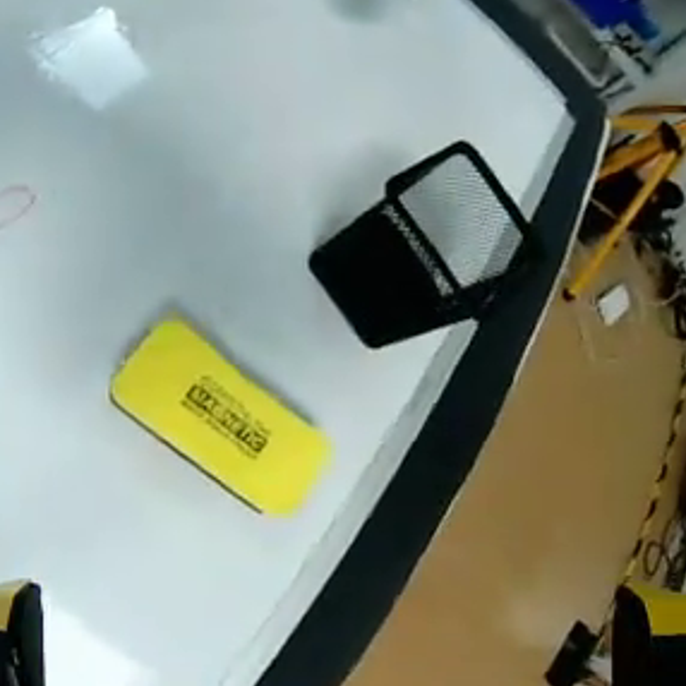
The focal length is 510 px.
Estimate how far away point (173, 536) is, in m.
0.24
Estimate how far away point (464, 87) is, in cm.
40.6
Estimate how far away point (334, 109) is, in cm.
33.2
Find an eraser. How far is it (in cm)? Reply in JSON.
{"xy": [221, 416], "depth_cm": 23.9}
